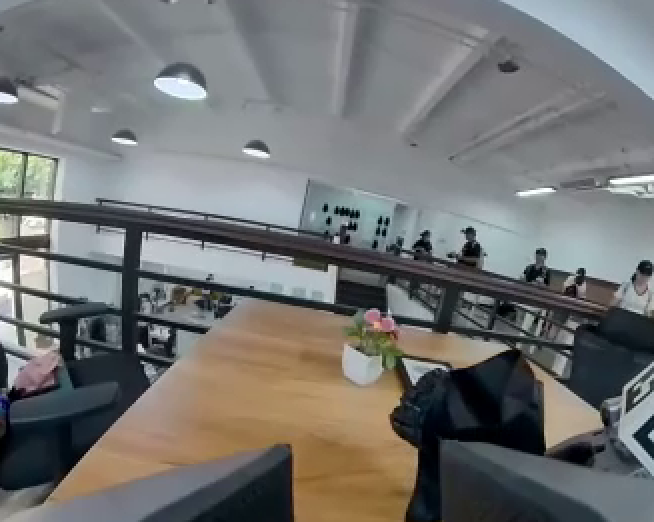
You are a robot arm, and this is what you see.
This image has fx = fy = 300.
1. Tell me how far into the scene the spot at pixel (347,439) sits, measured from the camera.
approx. 379mm
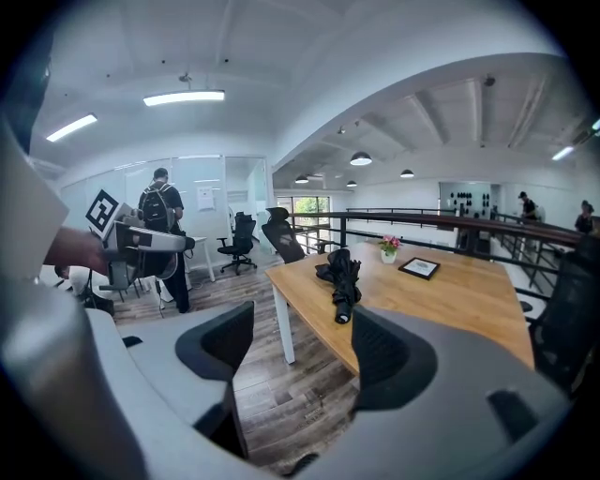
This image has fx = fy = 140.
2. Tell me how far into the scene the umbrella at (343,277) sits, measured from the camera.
approx. 463mm
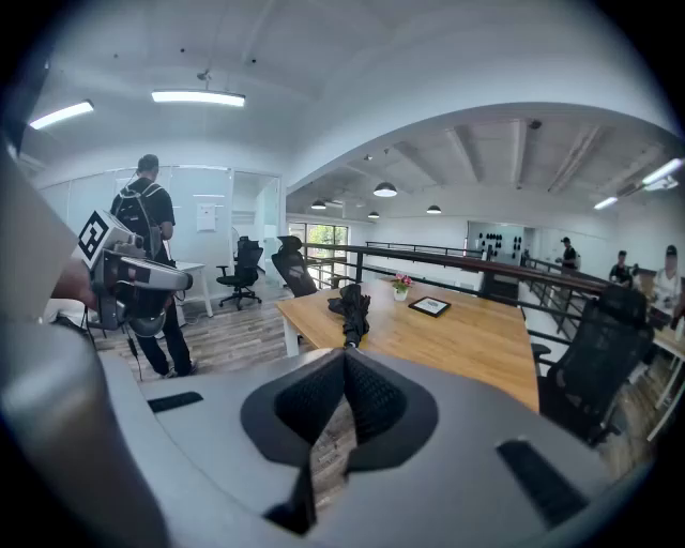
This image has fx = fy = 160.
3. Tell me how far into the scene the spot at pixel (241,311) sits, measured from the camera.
approx. 2140mm
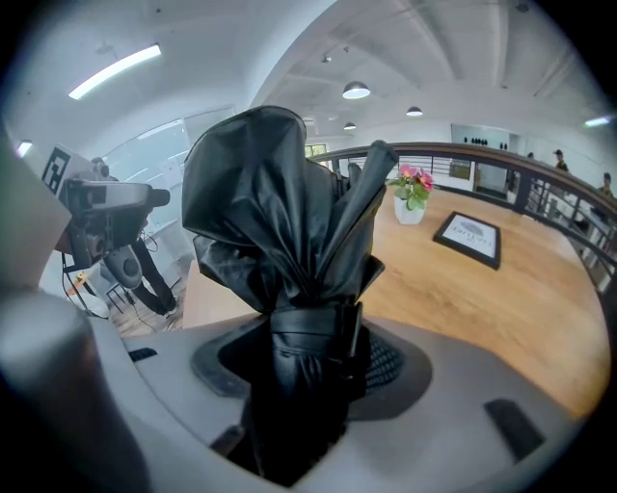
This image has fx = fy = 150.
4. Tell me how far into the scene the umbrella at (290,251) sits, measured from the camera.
approx. 76mm
